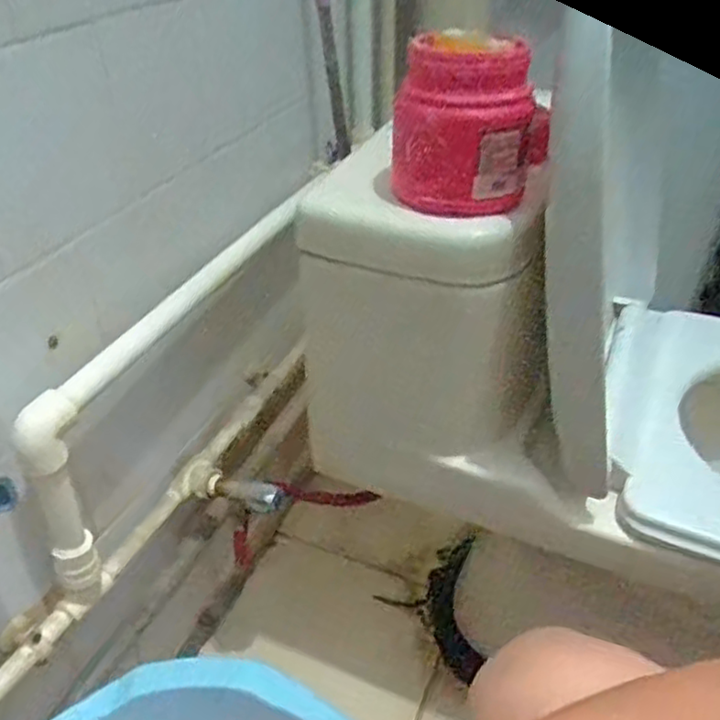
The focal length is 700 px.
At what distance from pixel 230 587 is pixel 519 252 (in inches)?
23.20

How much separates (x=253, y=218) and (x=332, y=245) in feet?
2.192

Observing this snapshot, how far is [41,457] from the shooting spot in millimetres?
540

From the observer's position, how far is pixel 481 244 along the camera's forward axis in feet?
1.664

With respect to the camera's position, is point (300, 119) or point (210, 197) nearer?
point (300, 119)

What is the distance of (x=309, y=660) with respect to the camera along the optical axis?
92.9cm

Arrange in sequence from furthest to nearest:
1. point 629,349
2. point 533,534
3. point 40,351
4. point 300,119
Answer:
point 300,119 → point 629,349 → point 533,534 → point 40,351

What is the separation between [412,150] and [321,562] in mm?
748

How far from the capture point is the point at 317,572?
1.071m

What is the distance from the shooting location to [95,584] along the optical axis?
64.8 centimetres

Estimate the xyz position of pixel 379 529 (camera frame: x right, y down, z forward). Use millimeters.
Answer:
(30, 257, 1052)

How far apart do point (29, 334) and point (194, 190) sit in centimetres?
71.2

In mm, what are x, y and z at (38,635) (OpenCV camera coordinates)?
(-281, 240, 607)

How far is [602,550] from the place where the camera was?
60.7 centimetres

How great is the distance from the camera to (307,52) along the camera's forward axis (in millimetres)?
909

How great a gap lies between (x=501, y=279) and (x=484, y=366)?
7.9 cm

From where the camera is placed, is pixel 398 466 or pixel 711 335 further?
pixel 711 335

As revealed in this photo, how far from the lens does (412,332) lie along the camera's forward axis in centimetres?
57.0

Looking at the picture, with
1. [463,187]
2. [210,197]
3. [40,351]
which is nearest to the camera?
[463,187]

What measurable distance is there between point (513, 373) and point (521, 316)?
6.3 cm

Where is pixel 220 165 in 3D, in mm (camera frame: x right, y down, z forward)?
(-229, -319, 1141)

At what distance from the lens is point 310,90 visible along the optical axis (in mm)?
956

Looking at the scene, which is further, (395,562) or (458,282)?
(395,562)
